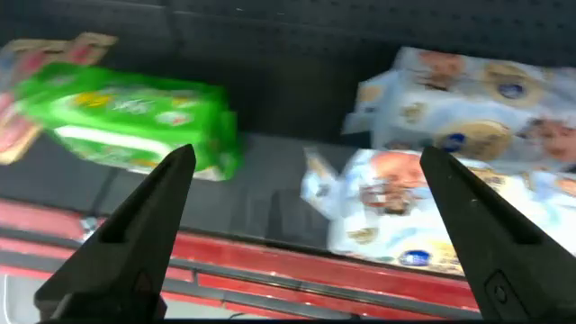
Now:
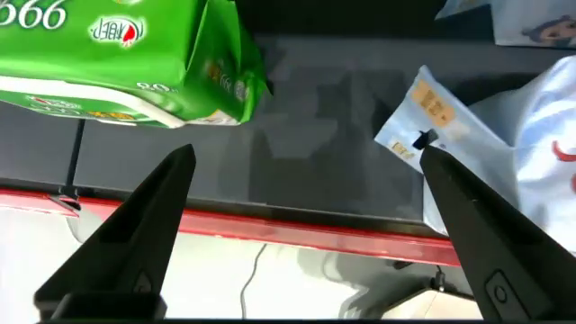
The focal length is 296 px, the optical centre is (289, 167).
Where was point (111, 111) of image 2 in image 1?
[148, 159]
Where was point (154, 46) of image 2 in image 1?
[189, 126]
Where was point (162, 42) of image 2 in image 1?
[194, 125]
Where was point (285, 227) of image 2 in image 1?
[242, 247]
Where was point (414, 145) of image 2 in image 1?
[319, 194]
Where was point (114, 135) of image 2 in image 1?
[134, 181]
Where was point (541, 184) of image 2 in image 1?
[353, 196]
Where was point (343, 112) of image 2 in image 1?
[286, 179]
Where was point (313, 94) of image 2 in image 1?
[269, 168]
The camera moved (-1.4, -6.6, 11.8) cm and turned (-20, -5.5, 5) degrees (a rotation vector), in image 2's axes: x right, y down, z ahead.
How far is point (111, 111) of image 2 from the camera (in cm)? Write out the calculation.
Same point in image 1: (148, 159)
Lens distortion: small
Corrected for the turn = (148, 159) rotated by (20, 5.5, -5) degrees = (169, 65)
Parallax in x = 169 - 111 = 58 px
Pixels from centre = 169 - 289 = -120 px
Depth = (focal length * move right - pixels from centre * move ahead) / parallax = (296 * (-1.4) - (-120) * 11.8) / 58 = (-414.4 - (-1416)) / 58 = 1001.6 / 58 = 17.3 cm
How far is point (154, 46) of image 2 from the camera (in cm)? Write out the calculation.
Same point in image 1: (189, 126)
Lens distortion: small
Corrected for the turn = (189, 126) rotated by (20, 5.5, -5) degrees = (203, 23)
Parallax in x = 203 - 154 = 49 px
Pixels from centre = 203 - 289 = -86 px
Depth = (focal length * move right - pixels from centre * move ahead) / parallax = (296 * (-1.4) - (-86) * 11.8) / 49 = (-414.4 - (-1014.8)) / 49 = 600.4 / 49 = 12.3 cm
